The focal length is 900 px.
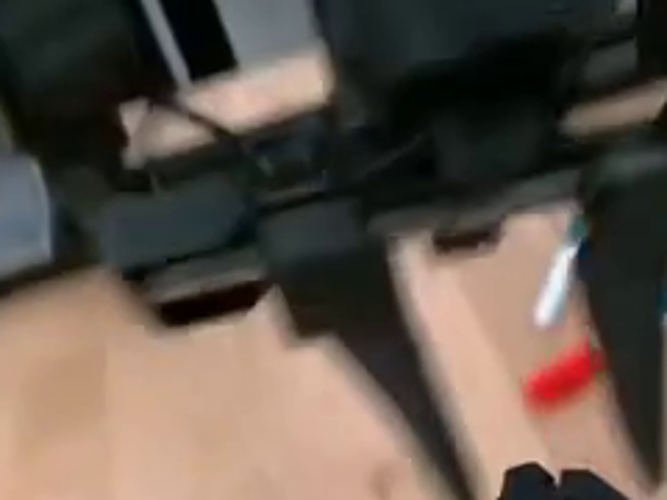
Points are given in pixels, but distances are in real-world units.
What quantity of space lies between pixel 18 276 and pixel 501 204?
38.7cm

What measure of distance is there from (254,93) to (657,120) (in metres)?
0.457

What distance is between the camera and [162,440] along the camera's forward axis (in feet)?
1.432

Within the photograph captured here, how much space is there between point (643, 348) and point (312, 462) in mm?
216

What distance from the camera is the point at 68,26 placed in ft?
1.586

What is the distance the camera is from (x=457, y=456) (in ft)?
0.691

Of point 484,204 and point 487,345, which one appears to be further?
point 487,345

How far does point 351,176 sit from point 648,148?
75 millimetres

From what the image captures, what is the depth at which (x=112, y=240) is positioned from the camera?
0.684 ft

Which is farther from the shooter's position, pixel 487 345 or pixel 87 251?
pixel 87 251

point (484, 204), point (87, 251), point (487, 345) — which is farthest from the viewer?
point (87, 251)

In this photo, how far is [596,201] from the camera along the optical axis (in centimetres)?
22.2

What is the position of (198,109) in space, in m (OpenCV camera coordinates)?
(-0.090, -0.095, 0.655)

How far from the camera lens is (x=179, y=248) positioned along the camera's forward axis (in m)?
0.206

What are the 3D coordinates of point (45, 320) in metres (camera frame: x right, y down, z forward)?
(-0.159, 0.041, 0.529)

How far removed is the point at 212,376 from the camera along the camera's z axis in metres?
0.461

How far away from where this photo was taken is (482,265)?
1.553 ft

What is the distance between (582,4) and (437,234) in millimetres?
75

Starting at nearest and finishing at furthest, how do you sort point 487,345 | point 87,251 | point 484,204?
point 484,204, point 487,345, point 87,251

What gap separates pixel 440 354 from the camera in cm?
43.3

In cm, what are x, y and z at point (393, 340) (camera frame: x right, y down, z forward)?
(1.5, 2.2, 21.4)
